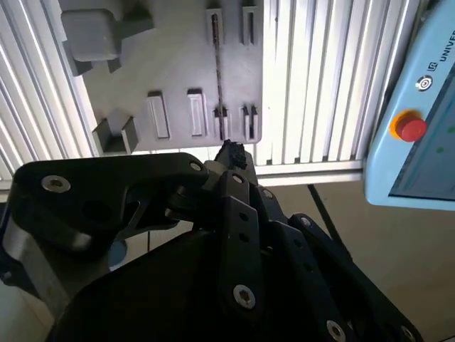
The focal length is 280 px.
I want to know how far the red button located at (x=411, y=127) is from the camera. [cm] ~31.9 centimeters.
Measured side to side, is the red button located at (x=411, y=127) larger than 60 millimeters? Nope.
